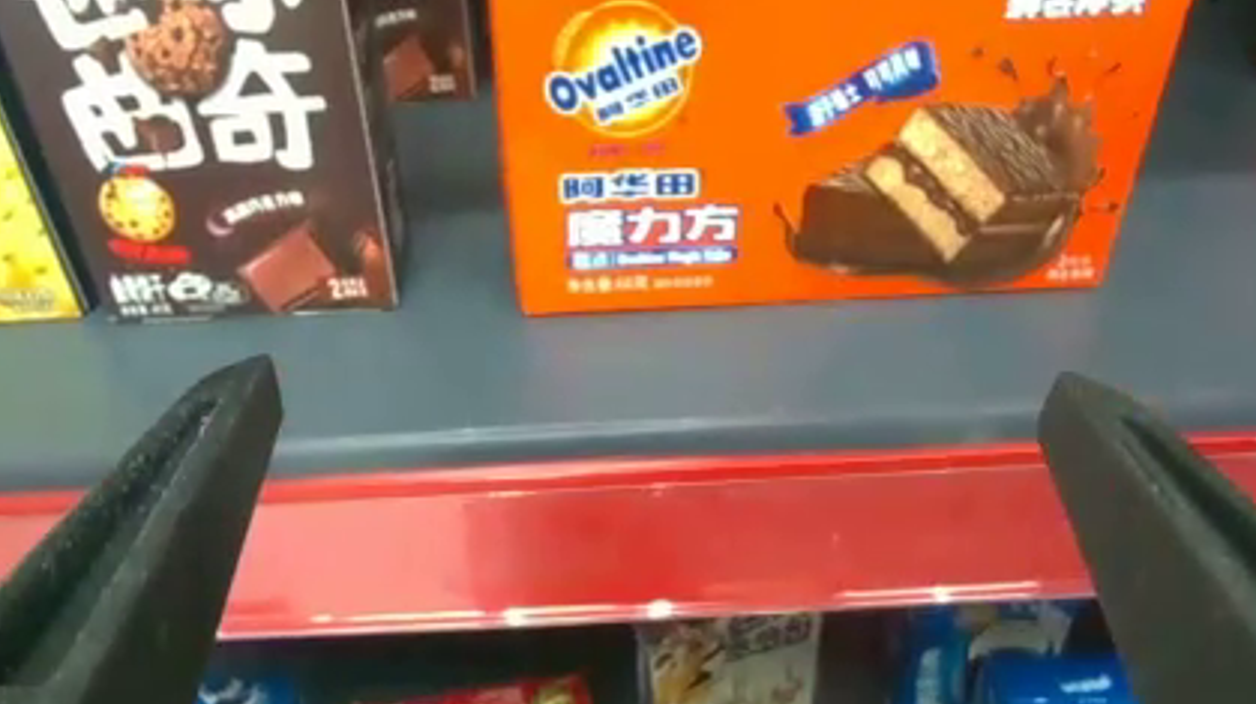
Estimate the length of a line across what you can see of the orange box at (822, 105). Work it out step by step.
Actual size ~ 15.7 cm
Endpoints: (502, 121), (1158, 90)
Apparent size = sqrt((1158 - 502)**2 + (121 - 90)**2) = 657 px
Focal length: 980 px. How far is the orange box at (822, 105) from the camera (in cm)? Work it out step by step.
Distance from the camera = focal length * actual size / apparent size = 980 * 15.7 / 657 = 23.4 cm
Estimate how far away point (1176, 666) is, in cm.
9.5
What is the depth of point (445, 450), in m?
0.243
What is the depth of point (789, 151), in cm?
24.2
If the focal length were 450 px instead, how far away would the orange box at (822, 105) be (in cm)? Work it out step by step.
Distance from the camera = focal length * actual size / apparent size = 450 * 15.7 / 657 = 10.8 cm
